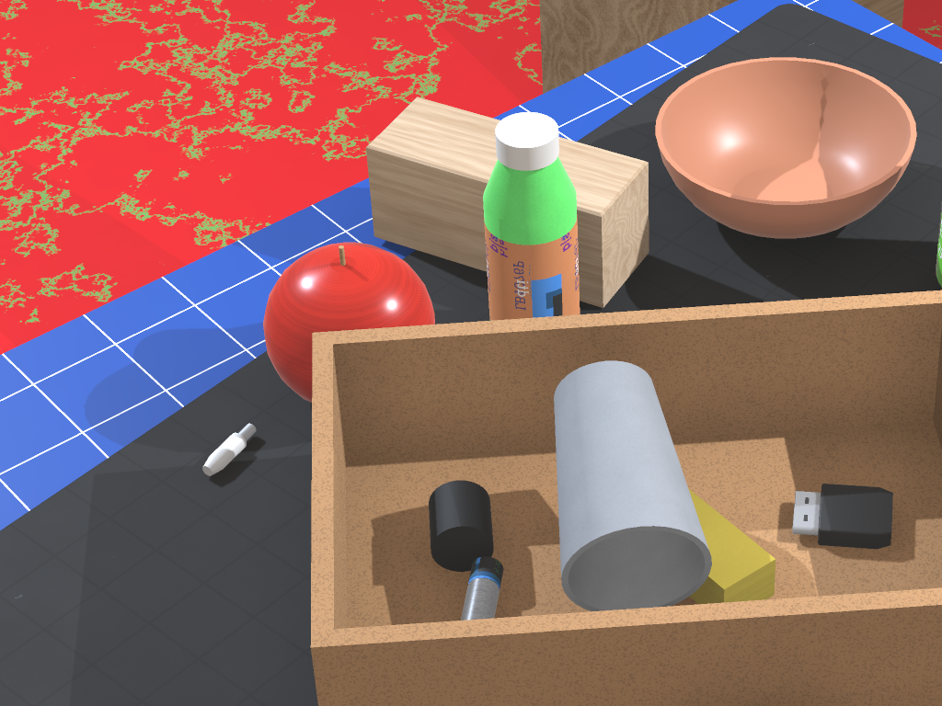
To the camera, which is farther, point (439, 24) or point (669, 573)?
point (439, 24)

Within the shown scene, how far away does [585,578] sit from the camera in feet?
3.55

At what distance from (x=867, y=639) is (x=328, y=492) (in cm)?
23.6

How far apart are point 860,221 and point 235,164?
1604mm

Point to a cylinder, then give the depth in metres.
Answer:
(460,525), 1.105 metres

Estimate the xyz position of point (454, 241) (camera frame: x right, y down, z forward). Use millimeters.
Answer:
(-8, -58, 1293)

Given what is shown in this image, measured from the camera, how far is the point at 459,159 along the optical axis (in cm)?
127.1

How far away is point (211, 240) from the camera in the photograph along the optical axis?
2.73 metres

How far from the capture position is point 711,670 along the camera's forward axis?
1.01 m

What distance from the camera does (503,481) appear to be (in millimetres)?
1167

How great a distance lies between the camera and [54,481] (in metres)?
1.19

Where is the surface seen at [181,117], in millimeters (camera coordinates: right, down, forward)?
(-340, -278, 2918)

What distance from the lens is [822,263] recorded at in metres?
1.29

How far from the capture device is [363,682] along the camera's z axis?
100.6cm

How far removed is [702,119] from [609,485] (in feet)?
1.15

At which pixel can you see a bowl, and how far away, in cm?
[785, 144], 135.7 cm

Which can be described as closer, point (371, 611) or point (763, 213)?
point (371, 611)

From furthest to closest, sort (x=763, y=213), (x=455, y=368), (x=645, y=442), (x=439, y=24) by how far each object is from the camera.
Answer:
(x=439, y=24) → (x=763, y=213) → (x=455, y=368) → (x=645, y=442)

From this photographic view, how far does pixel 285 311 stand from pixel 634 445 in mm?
200
